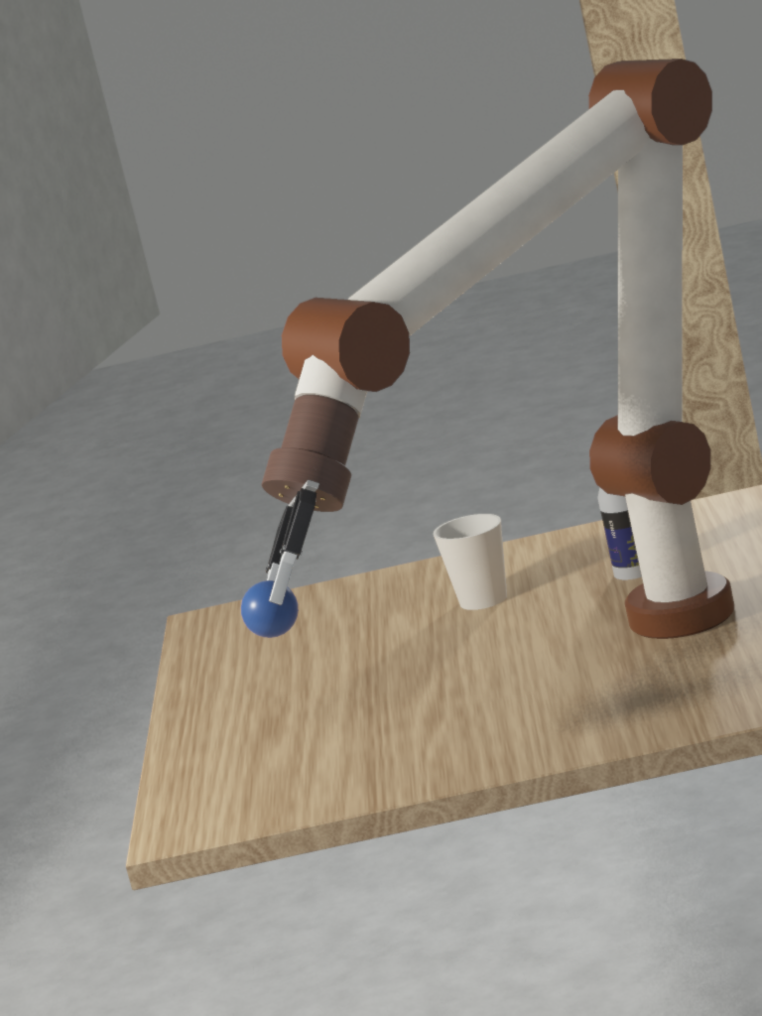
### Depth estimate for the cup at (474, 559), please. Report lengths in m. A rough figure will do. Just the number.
3.1

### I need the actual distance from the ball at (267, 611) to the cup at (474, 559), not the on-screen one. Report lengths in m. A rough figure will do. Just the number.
0.6

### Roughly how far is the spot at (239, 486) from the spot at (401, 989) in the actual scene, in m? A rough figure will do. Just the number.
2.6

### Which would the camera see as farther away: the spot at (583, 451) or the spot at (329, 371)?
spot at (583, 451)

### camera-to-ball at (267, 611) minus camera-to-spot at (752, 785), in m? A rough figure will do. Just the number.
-1.4

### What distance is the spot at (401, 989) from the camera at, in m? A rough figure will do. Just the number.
3.7

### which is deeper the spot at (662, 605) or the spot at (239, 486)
spot at (239, 486)

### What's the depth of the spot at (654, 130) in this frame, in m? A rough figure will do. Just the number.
2.8

